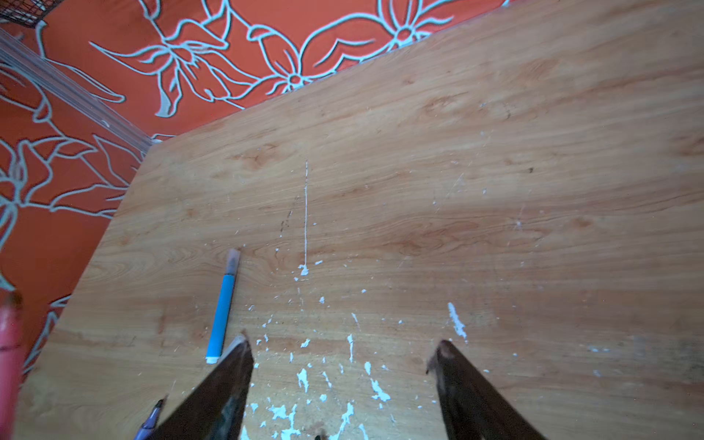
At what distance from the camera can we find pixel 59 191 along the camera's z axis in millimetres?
549

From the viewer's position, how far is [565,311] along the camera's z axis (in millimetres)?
193

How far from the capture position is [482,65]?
0.34m

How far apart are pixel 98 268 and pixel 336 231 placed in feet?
1.80

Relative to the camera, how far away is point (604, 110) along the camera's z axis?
24.8 centimetres

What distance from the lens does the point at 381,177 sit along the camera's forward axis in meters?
0.32

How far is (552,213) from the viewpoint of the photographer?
0.23m

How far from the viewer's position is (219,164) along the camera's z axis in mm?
502

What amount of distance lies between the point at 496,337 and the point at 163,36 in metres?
0.69

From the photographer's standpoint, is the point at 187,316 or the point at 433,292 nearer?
the point at 433,292

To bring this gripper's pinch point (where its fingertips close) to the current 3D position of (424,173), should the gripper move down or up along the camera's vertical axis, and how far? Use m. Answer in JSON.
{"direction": "up", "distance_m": 0.095}

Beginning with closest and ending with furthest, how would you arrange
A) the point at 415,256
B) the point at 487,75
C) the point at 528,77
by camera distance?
the point at 415,256 < the point at 528,77 < the point at 487,75

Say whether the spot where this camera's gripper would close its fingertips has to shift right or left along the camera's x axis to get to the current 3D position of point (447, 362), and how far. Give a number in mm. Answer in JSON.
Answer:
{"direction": "right", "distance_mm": 36}

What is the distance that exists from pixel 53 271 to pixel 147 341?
1.216 ft

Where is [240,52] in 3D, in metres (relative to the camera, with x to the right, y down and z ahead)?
(-0.207, -0.300, 0.495)

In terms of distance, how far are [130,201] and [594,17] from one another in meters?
0.89

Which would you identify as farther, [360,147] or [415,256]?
[360,147]

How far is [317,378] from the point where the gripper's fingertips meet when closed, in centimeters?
18.5

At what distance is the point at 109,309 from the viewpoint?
1.429 ft

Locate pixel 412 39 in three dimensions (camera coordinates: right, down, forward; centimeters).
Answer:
(12.5, -29.6, 44.9)

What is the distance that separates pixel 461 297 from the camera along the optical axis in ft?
0.74

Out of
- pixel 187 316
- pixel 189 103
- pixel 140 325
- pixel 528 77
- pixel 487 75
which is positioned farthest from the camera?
pixel 189 103

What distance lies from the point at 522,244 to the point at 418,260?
94 mm

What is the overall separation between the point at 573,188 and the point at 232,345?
1.300 feet

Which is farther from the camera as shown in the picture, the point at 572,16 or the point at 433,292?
the point at 572,16

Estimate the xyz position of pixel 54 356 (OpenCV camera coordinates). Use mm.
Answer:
(-514, 240, 438)

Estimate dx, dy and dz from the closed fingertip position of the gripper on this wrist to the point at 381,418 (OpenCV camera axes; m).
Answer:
(0.033, 0.114, 0.116)
